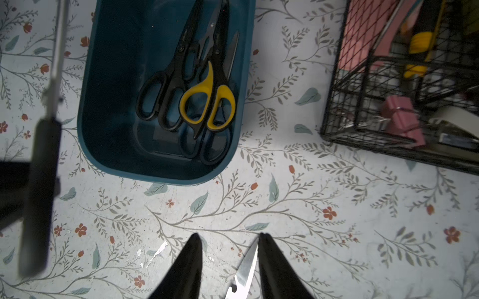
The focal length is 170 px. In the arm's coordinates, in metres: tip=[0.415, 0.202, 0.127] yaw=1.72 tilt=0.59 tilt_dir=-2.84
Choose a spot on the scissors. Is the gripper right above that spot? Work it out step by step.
Scissors: pixel (170, 78)
Going straight down, the gripper lands at: (243, 201)
Gap right in the picture: about -0.096 m
Gap up in the picture: about 0.152 m
Picture right, in the arm's axes = (cos(yaw), sin(yaw)) = (cos(1.72), sin(1.72)) = (-0.149, 0.989)
Picture up, in the arm's axes = (-sin(yaw), cos(yaw)) = (-0.989, -0.149)
Move = gap right * picture right + gap up * picture up = -0.096 * (-0.149, 0.989) + 0.152 * (-0.989, -0.149) = (-0.136, -0.118) m
Target = tip + move = (0.415, 0.202) + (-0.136, -0.118) = (0.279, 0.084) m
Length of the move = sqrt((-0.136)^2 + (-0.118)^2) = 0.180 m
Lined up (within 0.02 m)? 0.180 >= 0.02, so no
